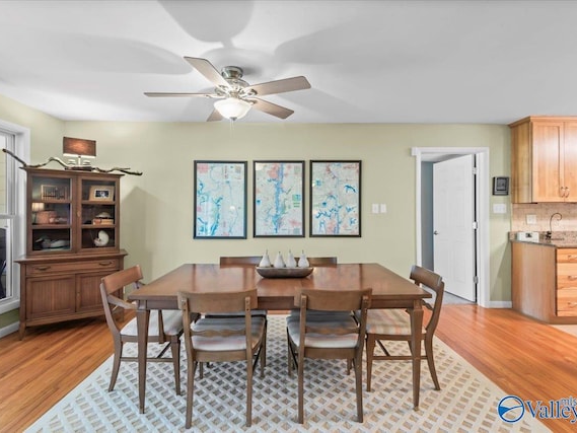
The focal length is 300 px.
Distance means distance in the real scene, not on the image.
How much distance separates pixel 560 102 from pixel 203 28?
3.56 meters

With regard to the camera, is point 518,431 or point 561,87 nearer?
point 518,431

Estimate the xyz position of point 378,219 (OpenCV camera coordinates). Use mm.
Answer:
(1135, 40, 3826)

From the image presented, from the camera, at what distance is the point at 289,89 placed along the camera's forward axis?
6.48ft

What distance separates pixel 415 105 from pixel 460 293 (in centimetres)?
271

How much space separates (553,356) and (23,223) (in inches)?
204

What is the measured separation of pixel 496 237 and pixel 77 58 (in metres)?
4.74

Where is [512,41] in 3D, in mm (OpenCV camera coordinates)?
(1487, -1166, 2045)

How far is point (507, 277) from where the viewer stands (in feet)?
12.7

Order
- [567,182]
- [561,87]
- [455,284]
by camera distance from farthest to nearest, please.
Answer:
[455,284] → [567,182] → [561,87]

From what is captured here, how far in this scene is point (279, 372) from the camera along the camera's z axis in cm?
225

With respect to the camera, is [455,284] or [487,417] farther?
[455,284]

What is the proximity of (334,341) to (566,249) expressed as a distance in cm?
305

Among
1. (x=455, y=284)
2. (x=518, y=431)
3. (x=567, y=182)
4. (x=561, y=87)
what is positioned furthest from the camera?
(x=455, y=284)

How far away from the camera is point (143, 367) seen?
1.82 meters

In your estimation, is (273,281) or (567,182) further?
(567,182)

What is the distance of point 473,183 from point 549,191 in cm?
76

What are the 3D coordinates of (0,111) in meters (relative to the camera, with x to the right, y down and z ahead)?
(-2.78, -1.02, 2.78)

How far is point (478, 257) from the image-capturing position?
13.0ft

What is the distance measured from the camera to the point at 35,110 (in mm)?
3192

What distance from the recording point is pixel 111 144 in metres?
3.63

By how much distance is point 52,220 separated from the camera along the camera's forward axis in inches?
118

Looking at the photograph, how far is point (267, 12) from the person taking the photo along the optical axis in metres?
1.70
